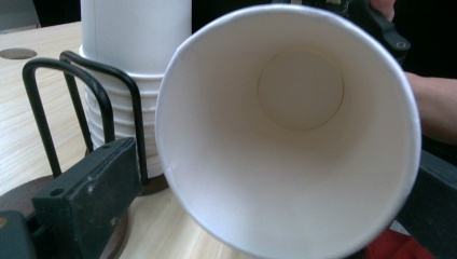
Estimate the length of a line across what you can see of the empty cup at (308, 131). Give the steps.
Actual size ~ 7.3 cm
Opposite edges: (156, 131), (419, 131)
Size in the image = 419 - 156 = 263 px
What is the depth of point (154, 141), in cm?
20.9
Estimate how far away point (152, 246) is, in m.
0.196
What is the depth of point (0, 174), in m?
0.218
